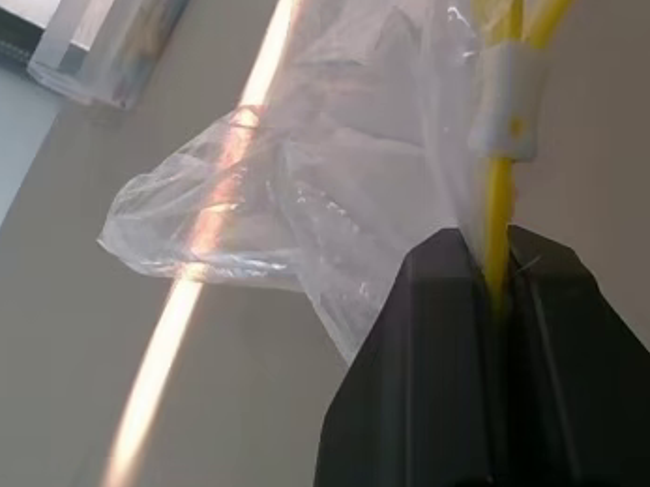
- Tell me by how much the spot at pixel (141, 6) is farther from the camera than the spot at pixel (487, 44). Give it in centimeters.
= 32.8
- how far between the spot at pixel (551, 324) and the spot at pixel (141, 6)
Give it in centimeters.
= 38.4
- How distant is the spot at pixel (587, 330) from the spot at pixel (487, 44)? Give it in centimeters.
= 3.3
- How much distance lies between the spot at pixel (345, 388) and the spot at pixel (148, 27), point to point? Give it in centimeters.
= 38.1
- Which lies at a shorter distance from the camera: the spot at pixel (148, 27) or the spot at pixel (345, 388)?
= spot at pixel (345, 388)
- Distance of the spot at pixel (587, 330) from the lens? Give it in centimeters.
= 7.0
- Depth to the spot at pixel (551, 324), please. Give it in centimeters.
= 7.0
